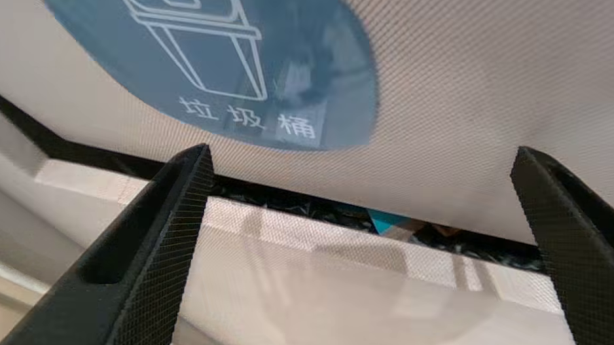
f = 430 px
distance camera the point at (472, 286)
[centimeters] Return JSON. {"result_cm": 18}
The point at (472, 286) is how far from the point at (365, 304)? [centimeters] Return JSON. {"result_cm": 8}
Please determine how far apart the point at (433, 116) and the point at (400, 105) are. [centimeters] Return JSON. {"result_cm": 1}
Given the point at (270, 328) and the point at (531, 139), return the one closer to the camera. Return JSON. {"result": "point at (531, 139)"}
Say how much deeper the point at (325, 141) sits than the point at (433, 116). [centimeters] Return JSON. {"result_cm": 3}
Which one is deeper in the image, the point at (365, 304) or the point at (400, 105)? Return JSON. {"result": "point at (365, 304)"}
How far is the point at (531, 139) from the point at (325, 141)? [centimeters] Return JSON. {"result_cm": 7}
